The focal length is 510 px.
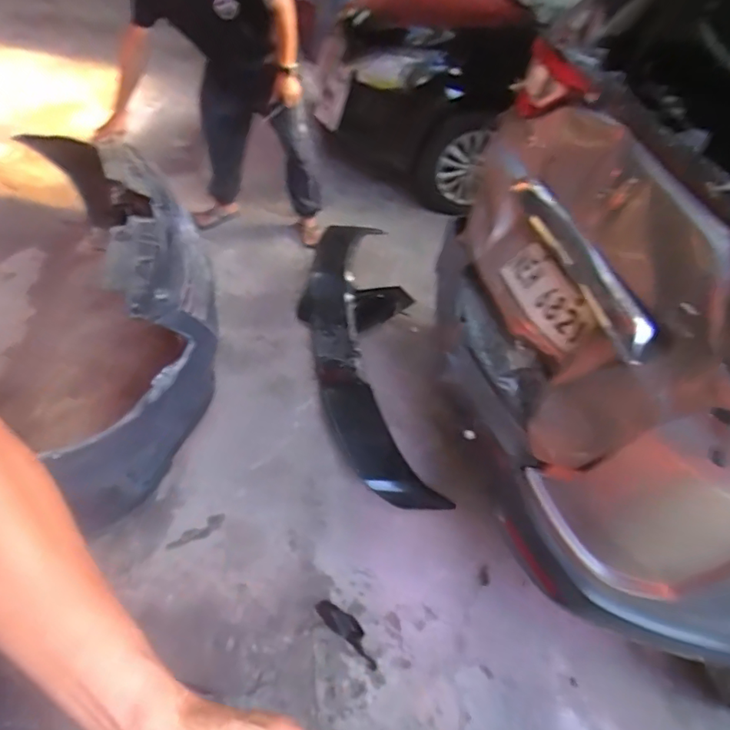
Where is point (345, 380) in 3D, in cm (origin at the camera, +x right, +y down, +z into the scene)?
(-6.5, 5.2, 171.0)

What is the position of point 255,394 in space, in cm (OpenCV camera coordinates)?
(-36.2, 9.8, 169.9)

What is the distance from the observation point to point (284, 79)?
6.331 feet

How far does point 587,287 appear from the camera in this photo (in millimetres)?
1163

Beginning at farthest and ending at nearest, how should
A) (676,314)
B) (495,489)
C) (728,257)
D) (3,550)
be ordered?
(495,489), (676,314), (728,257), (3,550)

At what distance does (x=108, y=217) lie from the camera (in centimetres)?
202.0

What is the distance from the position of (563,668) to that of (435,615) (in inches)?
13.38

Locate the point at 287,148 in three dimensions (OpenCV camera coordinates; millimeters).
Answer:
(-323, -905, 2152)

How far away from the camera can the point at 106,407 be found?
1.689 m

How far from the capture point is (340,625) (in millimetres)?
1209

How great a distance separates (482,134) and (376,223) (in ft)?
2.035

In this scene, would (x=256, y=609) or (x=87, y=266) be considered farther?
(x=87, y=266)

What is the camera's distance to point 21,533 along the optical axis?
12.28 inches

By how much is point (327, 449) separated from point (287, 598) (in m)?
0.444

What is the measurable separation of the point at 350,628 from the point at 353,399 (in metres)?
0.689

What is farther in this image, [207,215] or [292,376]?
[207,215]

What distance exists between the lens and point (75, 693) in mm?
308

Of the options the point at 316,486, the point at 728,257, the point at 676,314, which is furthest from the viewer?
the point at 316,486

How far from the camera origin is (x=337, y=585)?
132.4 cm

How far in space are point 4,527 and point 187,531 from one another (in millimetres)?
1119

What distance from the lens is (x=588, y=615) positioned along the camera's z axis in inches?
38.58

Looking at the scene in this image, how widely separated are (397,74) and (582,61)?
4.037ft

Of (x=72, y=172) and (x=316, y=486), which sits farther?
(x=72, y=172)
